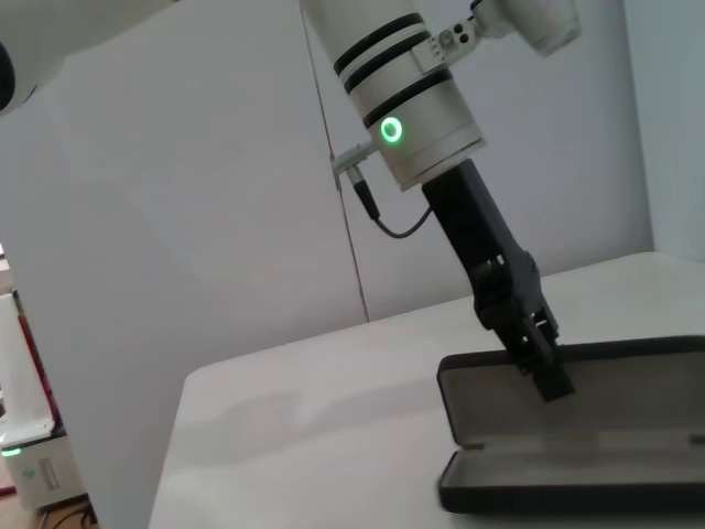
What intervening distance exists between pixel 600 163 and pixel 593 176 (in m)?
0.017

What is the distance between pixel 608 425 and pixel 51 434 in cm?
167.8

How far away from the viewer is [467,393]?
440 mm

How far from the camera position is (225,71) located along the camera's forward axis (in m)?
0.710

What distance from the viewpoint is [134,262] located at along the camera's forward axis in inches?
29.74

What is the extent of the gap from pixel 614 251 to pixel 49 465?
1.555 m

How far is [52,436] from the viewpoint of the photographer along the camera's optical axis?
1.749m

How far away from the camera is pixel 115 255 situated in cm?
75.0

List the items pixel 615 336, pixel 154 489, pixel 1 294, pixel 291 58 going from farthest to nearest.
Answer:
pixel 1 294, pixel 154 489, pixel 291 58, pixel 615 336

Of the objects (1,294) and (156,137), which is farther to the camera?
(1,294)

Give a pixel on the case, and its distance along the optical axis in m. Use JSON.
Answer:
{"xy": [572, 441], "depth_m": 0.424}

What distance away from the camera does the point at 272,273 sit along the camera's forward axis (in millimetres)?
777

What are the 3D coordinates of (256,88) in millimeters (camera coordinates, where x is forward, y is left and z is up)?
(718, 111, 191)

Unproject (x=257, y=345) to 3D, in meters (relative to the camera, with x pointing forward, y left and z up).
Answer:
(0.797, 0.123, -0.095)

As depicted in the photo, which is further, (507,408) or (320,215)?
(320,215)

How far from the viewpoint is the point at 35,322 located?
75.8 centimetres

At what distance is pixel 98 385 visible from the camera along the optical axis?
2.576ft

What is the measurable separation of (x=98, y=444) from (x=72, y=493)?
1150 mm
